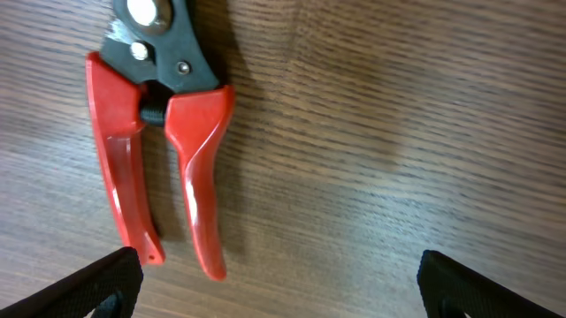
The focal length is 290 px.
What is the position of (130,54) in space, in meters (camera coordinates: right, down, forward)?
(-0.049, -0.034, 0.093)

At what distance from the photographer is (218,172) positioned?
0.408 ft

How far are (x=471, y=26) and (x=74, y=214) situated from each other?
7.54 inches

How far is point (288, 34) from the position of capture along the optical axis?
0.308ft

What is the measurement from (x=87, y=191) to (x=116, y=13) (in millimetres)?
94

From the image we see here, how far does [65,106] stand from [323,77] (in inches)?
4.20

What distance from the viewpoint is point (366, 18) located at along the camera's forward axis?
0.089 m

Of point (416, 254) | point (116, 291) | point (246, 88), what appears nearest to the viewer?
point (116, 291)

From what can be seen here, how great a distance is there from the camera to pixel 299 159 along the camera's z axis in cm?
11.6

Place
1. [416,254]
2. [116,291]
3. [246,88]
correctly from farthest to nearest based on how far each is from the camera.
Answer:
[416,254] > [246,88] > [116,291]

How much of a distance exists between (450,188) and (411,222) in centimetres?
2.2

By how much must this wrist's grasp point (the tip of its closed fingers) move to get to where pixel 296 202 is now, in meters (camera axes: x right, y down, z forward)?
(0.007, -0.015, 0.032)

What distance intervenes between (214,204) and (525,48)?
0.395 ft

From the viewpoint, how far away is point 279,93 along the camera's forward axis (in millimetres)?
104

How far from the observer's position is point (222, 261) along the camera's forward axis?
0.138m

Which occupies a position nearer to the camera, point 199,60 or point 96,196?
point 199,60

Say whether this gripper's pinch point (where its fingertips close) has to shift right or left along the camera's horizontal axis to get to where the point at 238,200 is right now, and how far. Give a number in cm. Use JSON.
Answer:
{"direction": "left", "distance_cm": 1.9}

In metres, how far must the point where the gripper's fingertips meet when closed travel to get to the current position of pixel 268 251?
0.051

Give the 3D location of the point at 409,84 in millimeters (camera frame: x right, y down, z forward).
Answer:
(44, -25, 97)

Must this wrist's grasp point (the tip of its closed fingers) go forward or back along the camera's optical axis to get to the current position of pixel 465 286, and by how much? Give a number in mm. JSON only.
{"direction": "back", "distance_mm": 23}

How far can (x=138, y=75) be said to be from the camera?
96 millimetres

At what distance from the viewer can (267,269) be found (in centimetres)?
15.0

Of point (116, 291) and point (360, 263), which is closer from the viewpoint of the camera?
point (116, 291)

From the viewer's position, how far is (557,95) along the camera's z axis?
0.304ft

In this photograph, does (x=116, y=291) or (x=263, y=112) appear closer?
(x=116, y=291)

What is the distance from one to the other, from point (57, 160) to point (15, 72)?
0.132 ft

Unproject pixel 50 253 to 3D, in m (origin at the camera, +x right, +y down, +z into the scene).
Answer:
(-0.136, 0.057, 0.169)
